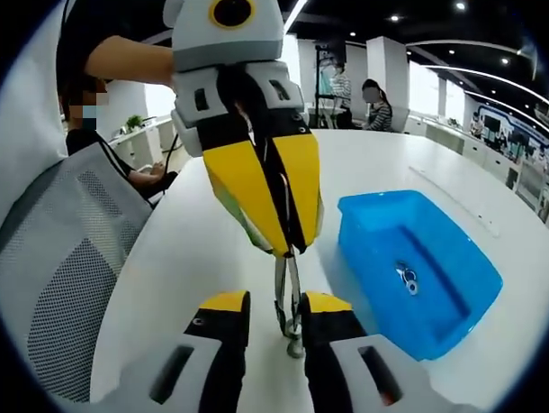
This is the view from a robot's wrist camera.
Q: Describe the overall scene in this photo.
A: Grippers with yellow and black fingers are working over a white table, with a blue bin to the right holding a small metallic item. A grey mesh chair is at the left, and several people are in the bright office-like room behind.
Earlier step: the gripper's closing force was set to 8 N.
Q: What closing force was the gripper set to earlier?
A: The gripper's closing force was set to 8 N.
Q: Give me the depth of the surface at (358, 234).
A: 5.9 in
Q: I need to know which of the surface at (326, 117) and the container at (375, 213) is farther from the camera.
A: the surface at (326, 117)
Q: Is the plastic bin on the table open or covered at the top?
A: It is open at the top.
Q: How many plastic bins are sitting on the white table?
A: There is one plastic bin on the table.
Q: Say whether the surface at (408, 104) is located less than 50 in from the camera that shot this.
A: no
